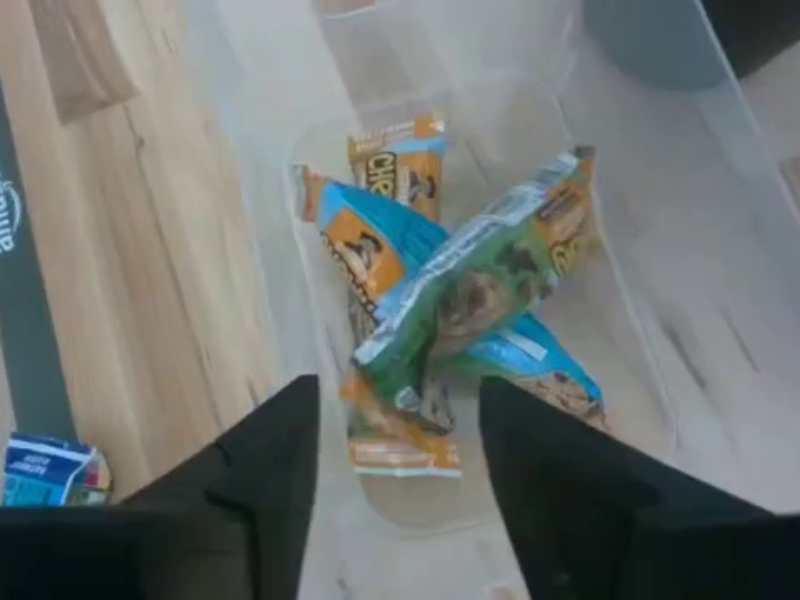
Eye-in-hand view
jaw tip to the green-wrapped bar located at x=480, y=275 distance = 7.1 cm.
